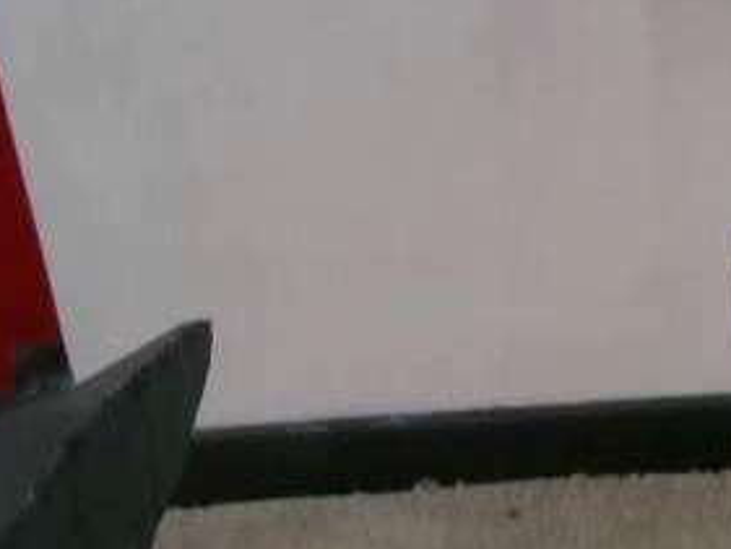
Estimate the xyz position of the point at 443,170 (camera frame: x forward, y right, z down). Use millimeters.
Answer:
(588, 56, -53)

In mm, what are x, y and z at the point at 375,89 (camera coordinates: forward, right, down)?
(573, 9, -91)

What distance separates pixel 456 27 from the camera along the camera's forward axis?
0.554 meters

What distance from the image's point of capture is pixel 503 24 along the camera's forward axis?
549mm

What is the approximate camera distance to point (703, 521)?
60.3cm

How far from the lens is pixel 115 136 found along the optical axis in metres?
0.605

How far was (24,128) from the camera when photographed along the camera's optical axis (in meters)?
0.610

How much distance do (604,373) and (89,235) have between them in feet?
1.269

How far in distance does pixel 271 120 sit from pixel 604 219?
0.237 metres

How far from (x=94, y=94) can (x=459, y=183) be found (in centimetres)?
24.8

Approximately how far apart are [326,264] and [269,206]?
51 millimetres

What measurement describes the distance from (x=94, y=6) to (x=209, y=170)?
10.4 cm

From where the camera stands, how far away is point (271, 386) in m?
0.663

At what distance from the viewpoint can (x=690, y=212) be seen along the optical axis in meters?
0.578

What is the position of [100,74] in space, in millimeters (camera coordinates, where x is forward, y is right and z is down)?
(590, -173, -98)

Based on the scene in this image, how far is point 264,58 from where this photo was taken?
57.4cm

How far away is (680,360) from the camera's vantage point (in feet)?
2.038

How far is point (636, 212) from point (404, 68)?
0.179 metres
